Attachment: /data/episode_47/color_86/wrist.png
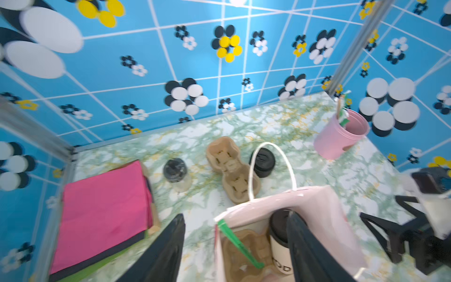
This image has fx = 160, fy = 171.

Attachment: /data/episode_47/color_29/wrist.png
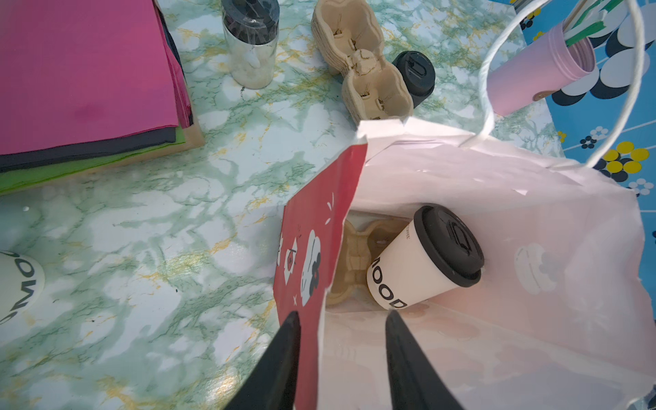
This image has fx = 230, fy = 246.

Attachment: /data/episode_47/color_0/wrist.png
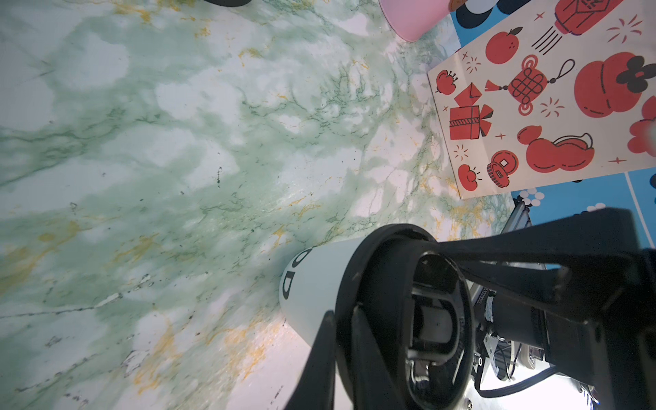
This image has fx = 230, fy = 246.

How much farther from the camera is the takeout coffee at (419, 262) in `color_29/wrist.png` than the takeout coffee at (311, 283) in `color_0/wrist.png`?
0.092 m.
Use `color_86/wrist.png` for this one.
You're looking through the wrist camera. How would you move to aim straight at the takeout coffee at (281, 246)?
Right: 0.100 m / down: 0.271 m.
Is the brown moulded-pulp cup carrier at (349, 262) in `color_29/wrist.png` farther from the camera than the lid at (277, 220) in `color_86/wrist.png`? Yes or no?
No.
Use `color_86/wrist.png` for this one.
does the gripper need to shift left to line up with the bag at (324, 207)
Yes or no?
No.
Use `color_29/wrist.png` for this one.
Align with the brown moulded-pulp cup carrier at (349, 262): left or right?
Right.
